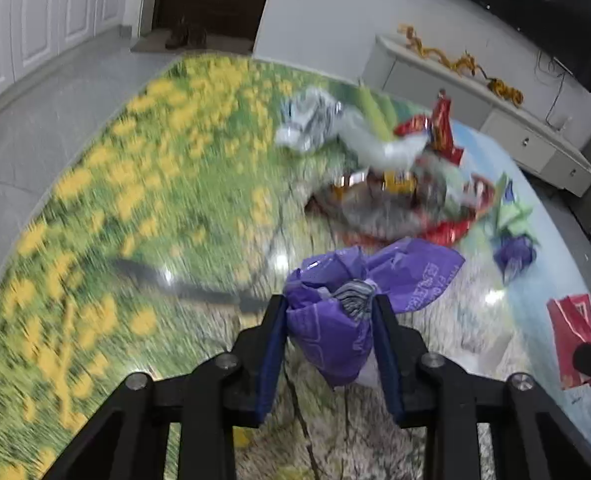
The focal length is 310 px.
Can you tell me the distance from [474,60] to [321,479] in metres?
1.733

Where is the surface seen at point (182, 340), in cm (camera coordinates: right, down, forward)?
(-5.9, 5.2, 14.5)

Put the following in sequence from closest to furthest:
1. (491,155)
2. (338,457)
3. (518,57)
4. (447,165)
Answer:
(338,457)
(447,165)
(491,155)
(518,57)

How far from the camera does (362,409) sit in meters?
0.141

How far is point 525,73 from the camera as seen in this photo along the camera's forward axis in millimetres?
1223

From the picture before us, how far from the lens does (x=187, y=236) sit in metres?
0.187

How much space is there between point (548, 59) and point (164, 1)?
267.5 centimetres

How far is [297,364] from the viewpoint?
0.151 m

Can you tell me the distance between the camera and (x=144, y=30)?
5.446ft

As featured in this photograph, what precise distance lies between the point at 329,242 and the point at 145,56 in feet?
6.143

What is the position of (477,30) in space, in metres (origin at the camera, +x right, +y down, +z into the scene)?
(0.944, -1.123, 1.119)

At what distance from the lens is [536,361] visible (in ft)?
0.579

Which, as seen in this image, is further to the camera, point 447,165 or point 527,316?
point 447,165

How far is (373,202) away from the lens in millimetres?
205

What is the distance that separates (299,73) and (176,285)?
14.70 inches

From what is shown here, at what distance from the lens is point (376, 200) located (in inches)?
8.13

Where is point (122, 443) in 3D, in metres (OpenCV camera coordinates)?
(-0.039, 0.044, 0.047)

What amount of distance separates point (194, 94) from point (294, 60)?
4.601ft

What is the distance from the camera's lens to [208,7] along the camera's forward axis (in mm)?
1662

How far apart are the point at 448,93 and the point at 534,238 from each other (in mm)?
1273

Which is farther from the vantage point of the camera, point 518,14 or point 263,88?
point 518,14

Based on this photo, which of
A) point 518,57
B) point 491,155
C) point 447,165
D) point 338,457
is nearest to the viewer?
point 338,457
